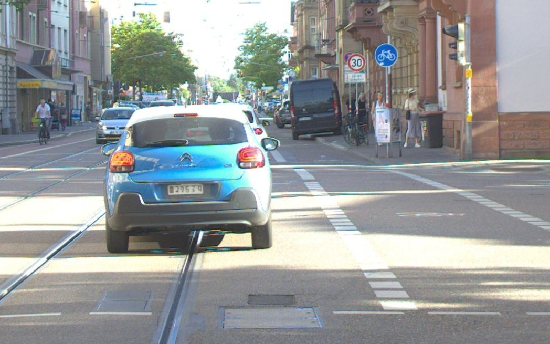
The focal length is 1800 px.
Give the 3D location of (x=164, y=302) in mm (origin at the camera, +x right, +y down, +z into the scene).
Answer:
(-842, 990, 13744)

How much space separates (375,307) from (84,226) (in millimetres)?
9353

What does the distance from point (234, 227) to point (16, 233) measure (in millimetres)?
4657

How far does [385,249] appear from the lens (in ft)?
59.5

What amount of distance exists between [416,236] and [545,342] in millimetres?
8115

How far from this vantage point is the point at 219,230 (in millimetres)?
17935

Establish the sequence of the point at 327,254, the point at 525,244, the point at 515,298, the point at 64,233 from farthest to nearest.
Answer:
the point at 64,233, the point at 525,244, the point at 327,254, the point at 515,298

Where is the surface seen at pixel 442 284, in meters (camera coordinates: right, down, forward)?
(1.38, 0.92, 14.91)

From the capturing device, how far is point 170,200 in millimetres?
17362

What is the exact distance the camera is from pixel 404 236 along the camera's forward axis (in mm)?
19737

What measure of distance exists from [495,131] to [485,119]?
0.56 m

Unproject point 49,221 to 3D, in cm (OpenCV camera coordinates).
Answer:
(-291, 64, 2323)

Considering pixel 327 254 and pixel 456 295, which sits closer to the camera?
pixel 456 295

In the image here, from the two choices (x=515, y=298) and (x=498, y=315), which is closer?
(x=498, y=315)

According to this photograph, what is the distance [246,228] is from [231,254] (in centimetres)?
48

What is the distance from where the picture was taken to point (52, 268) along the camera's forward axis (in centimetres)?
1689

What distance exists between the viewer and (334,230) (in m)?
20.5

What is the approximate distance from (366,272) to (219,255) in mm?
2475

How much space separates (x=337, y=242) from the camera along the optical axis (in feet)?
62.3

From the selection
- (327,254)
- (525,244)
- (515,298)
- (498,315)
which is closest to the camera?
(498,315)

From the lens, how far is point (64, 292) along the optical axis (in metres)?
14.5

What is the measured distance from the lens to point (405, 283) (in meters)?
15.0

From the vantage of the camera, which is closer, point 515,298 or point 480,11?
point 515,298
